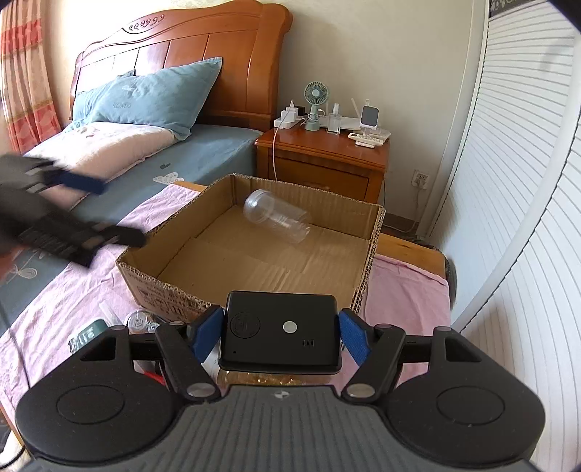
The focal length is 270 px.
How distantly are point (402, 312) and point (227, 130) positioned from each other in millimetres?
1017

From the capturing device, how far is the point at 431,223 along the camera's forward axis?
4.046 ft

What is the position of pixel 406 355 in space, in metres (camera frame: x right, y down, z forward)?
(0.044, 0.037, 0.083)

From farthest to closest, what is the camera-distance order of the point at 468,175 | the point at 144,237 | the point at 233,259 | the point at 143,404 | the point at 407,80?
1. the point at 407,80
2. the point at 468,175
3. the point at 233,259
4. the point at 144,237
5. the point at 143,404

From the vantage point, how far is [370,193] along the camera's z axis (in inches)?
35.56

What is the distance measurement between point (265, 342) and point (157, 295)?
7.17 inches

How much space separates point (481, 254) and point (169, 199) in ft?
2.65

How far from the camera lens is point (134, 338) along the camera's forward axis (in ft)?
0.27

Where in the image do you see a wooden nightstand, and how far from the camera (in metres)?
(326,159), 0.880 metres

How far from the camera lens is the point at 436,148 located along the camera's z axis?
1035 mm

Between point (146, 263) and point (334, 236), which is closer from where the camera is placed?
point (146, 263)

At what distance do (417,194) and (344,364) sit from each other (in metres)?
1.20

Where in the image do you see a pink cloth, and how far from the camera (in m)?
[65,290], 0.312 m

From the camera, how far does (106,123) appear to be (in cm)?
93.2

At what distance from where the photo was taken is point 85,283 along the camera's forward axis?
32.6cm

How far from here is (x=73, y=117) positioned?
1326mm

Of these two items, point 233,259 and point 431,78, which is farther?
point 431,78

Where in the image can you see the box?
[370,250]

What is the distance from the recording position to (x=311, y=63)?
1.00 meters

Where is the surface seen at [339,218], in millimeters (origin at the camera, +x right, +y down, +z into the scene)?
(86, -47, 399)
